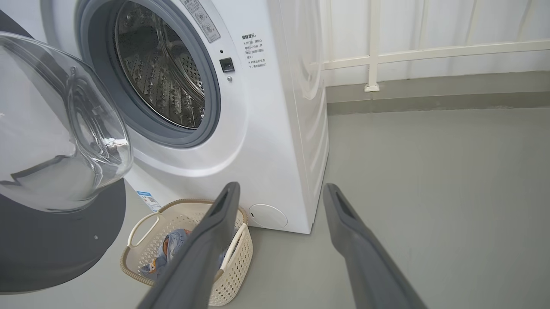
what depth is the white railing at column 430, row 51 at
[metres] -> 0.877 m
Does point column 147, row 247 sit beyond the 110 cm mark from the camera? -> nope
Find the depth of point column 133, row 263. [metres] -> 0.481 m
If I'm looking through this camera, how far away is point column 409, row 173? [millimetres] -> 664 mm
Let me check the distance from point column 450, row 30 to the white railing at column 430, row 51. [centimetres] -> 10.9 cm
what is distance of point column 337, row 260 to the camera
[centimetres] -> 49.4 cm
